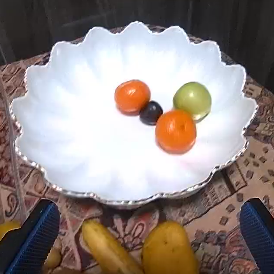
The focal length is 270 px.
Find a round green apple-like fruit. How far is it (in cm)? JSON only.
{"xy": [191, 99], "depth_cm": 32.2}
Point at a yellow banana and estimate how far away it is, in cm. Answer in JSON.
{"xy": [116, 259], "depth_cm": 22.2}
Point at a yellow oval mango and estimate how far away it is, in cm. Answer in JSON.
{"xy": [170, 259], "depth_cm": 21.5}
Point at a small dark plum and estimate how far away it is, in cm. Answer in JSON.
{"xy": [151, 111], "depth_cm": 33.2}
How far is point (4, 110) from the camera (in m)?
0.370
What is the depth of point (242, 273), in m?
0.231
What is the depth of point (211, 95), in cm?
34.9
